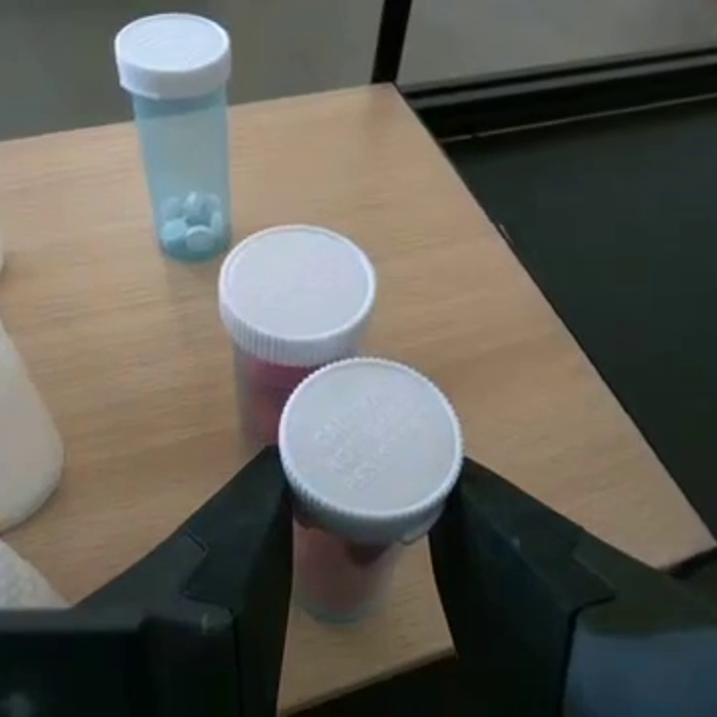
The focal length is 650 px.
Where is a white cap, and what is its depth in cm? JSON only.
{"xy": [369, 427], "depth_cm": 9.1}
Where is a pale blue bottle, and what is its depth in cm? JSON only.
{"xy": [170, 46], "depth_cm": 14.7}
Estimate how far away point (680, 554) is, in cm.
14.9
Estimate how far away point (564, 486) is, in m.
0.16
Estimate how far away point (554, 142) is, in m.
0.31
